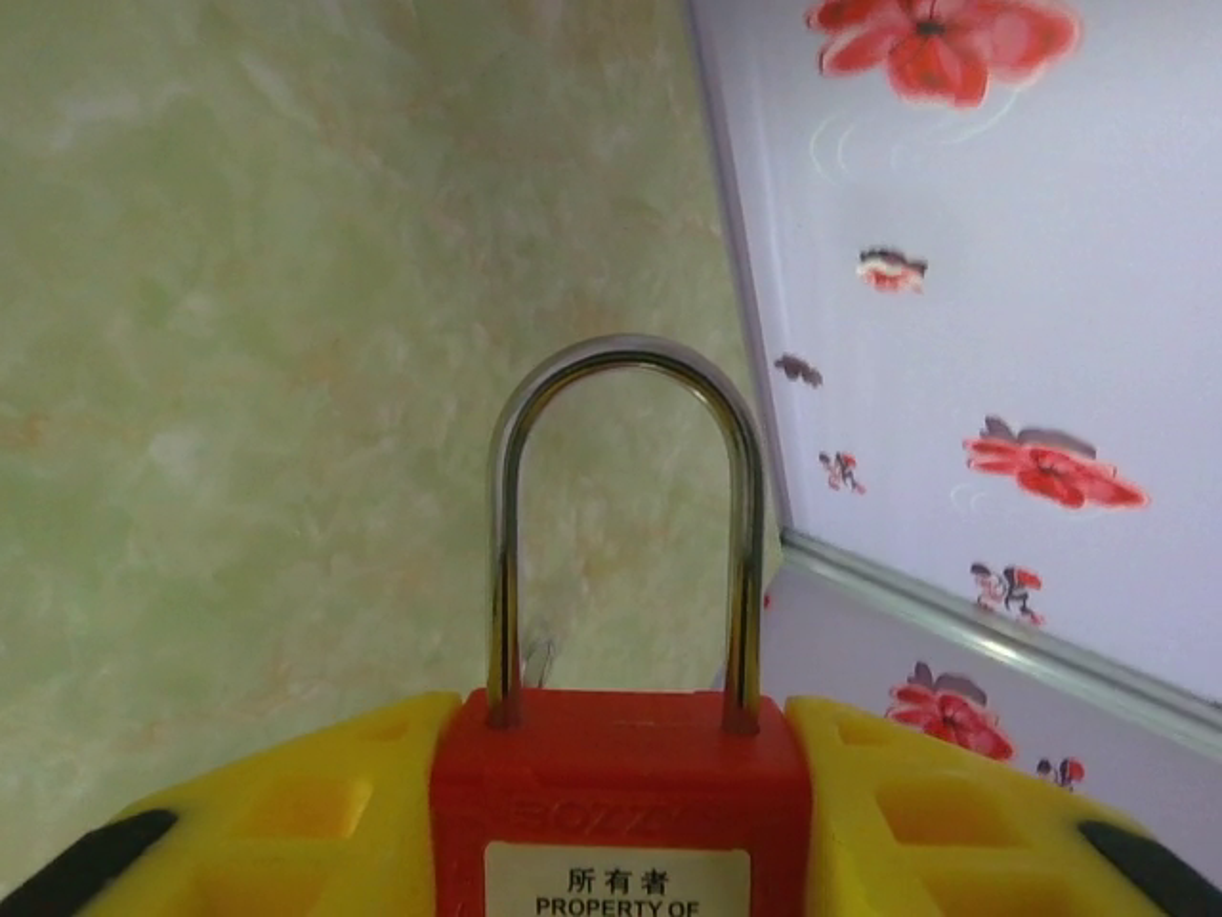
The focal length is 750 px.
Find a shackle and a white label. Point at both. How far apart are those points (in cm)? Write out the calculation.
Shackle: at (617, 352), depth ≈ 7.8 cm
White label: at (531, 879), depth ≈ 7.5 cm
Gap in the image plane ≈ 5.4 cm
Depth gap = 7.8 - 7.5 = 0.3 cm
Distance = √(gap in the image plane² + depth gap²) = √(5.4² + 0.3²) = 5.4 cm
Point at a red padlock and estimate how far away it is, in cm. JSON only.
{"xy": [587, 803], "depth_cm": 7.3}
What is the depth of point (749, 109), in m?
0.43
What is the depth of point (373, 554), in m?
0.33
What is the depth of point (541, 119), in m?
0.32
